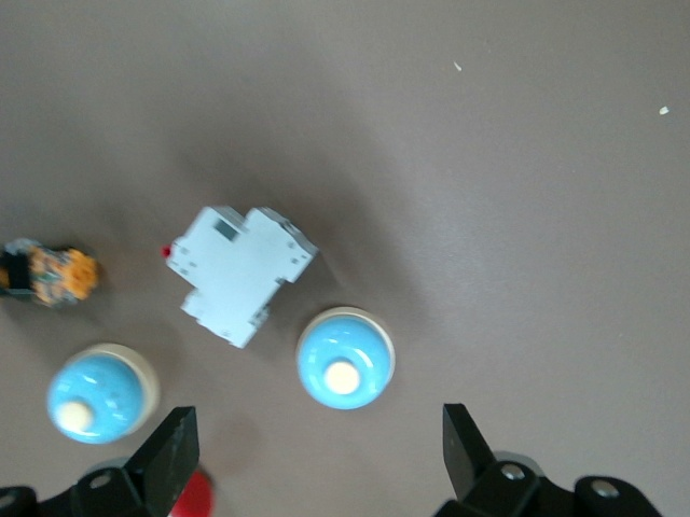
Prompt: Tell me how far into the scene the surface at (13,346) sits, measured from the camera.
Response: It's 0.297 meters away.

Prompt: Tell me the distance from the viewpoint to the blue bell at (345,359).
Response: Estimated at 0.245 meters.

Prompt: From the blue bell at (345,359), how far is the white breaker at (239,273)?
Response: About 0.080 meters.

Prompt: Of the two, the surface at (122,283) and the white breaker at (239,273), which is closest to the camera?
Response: The white breaker at (239,273) is in front.

